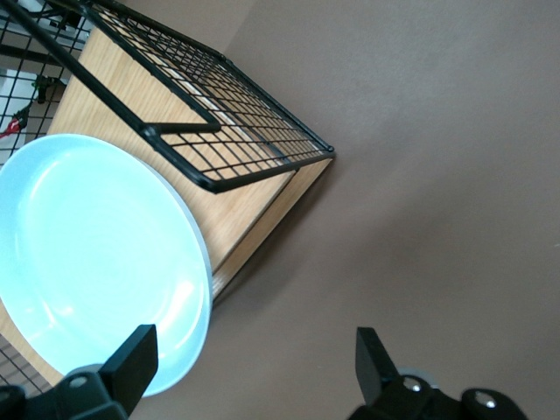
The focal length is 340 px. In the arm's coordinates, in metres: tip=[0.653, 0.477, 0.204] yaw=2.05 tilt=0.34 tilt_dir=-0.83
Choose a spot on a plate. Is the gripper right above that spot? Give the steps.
Plate: pixel (103, 254)
Where the gripper would land: (334, 228)
Gap right in the image ≈ -0.133 m
Gap up in the image ≈ 0.015 m, after correcting for the viewing angle (in raw pixels, the point is below the landing spot)
Image right, in the arm's axes = (cos(yaw), sin(yaw)) = (cos(2.05), sin(2.05)) = (-0.461, 0.887)
Image up, in the arm's axes = (-sin(yaw), cos(yaw)) = (-0.887, -0.461)
Move = gap right * image right + gap up * image up = -0.133 * (-0.461, 0.887) + 0.015 * (-0.887, -0.461) = (0.048, -0.125) m
New position = tip + move = (0.653, 0.477) + (0.048, -0.125) = (0.701, 0.352) m
Distance to move = sqrt(0.048^2 + (-0.125)^2) = 0.134 m
Lined up (within 0.02 m)? 0.134 >= 0.02, so no
